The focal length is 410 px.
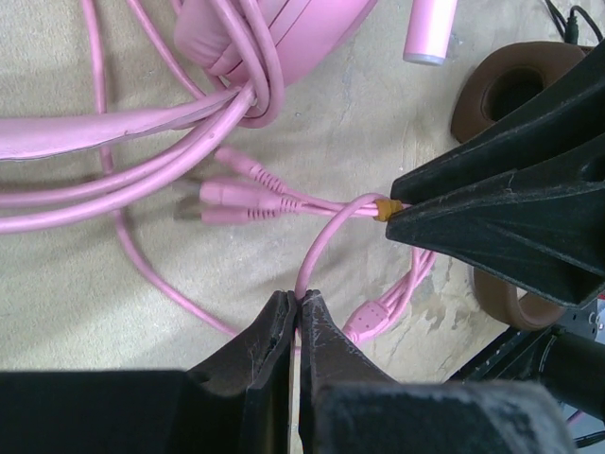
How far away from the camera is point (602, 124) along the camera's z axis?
126 mm

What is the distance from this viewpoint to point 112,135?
0.378 ft

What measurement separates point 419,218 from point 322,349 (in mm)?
82

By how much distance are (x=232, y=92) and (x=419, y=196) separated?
89mm

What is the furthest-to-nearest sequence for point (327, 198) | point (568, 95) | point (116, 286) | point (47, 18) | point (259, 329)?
point (327, 198) > point (116, 286) > point (47, 18) > point (568, 95) > point (259, 329)

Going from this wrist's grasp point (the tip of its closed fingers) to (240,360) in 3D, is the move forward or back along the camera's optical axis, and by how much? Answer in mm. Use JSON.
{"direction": "back", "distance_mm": 66}

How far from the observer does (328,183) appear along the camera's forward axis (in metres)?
0.224

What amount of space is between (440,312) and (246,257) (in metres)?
0.166

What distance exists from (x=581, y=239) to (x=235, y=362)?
0.123 meters

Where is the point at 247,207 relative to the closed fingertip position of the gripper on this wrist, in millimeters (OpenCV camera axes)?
(-22, -34, 19)

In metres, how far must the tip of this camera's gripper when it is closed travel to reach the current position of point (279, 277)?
0.070

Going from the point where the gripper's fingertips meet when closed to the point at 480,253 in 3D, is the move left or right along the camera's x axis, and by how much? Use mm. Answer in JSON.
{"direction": "right", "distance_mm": 71}

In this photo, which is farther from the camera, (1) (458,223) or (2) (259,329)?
(1) (458,223)

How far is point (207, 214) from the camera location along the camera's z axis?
0.590 ft

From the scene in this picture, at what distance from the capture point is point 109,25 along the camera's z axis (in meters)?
0.159

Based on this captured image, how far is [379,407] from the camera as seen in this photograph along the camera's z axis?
3.1cm

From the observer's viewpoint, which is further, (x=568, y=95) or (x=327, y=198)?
(x=327, y=198)

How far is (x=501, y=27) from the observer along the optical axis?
0.281 meters

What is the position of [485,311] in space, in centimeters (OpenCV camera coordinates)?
(14.7, 6.8, 31.7)

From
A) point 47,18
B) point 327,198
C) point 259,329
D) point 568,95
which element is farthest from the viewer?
point 327,198

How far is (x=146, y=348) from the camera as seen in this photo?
18.6cm

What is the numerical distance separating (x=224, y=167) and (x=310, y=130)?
0.169ft

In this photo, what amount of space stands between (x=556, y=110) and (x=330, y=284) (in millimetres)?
145

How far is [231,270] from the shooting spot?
7.96 inches

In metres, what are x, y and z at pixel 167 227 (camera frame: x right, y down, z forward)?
(-0.059, 0.000, 0.182)

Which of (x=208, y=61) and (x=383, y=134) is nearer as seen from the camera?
(x=208, y=61)

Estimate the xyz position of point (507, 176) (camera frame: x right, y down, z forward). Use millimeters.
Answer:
(68, -17, 132)
